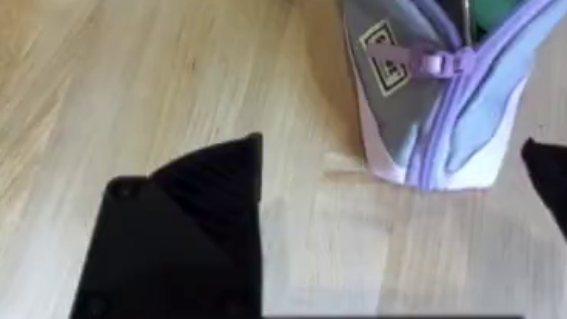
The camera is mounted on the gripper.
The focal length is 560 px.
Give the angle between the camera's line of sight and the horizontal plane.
73 deg

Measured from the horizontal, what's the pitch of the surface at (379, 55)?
54 deg

